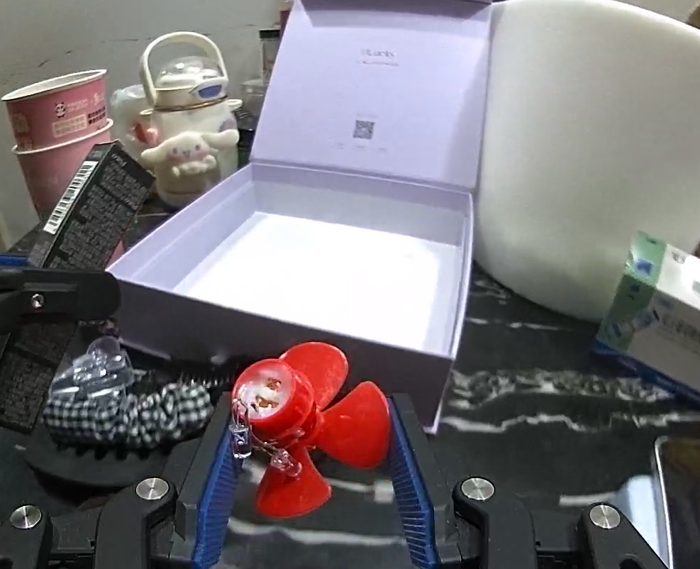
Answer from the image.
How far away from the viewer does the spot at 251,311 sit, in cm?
Roughly 22.7 cm.
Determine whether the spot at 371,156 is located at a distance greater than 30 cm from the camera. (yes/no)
Yes.
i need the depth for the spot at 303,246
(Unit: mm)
Depth: 396 mm.
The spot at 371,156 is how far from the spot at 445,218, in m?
Best guess: 0.090 m.
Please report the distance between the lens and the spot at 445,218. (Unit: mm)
400 mm.
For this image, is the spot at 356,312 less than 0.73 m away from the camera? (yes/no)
Yes.
